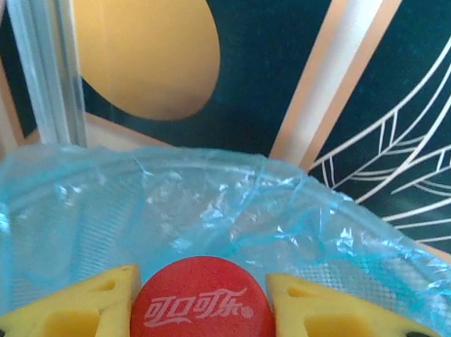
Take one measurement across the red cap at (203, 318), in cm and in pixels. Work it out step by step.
Actual size ≈ 2.8 cm
Endpoints: (131, 318), (273, 318)
Apparent size = 273 - 131 = 142 px
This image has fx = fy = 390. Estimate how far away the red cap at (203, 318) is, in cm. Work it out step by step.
Distance from the camera = focal length · actual size / apparent size = 390 · 2.8 / 142 = 7.7 cm
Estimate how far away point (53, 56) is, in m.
0.379
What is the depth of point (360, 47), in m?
0.280
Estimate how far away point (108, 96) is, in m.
0.422
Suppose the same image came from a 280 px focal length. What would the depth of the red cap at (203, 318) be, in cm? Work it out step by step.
Distance from the camera = focal length · actual size / apparent size = 280 · 2.8 / 142 = 5.5 cm
